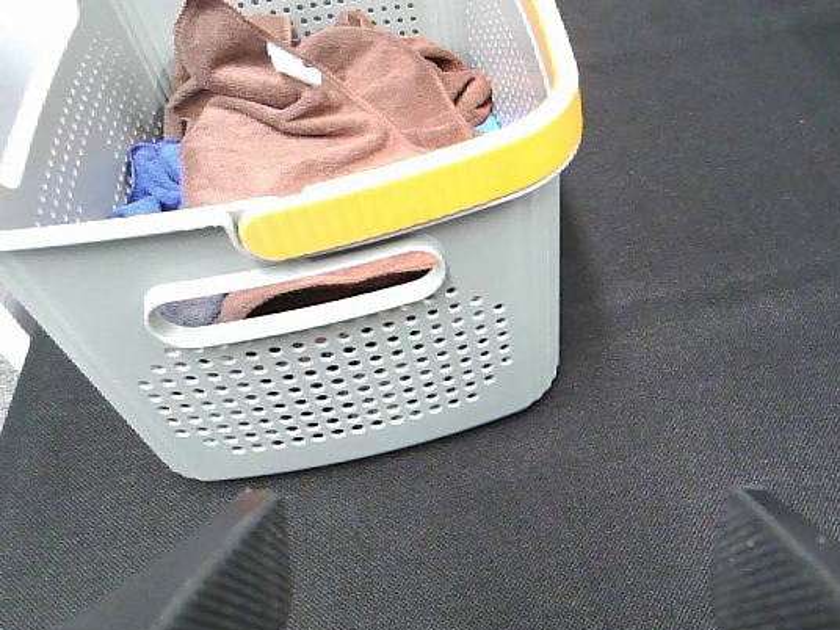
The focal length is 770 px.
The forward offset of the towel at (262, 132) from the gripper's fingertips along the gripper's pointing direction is 399 mm.
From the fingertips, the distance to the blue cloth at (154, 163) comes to 445 mm.
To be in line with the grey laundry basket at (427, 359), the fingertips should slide 31 mm left.
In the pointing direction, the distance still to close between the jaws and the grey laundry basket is 241 mm.
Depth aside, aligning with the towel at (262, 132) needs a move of 141 mm left and 23 mm up.
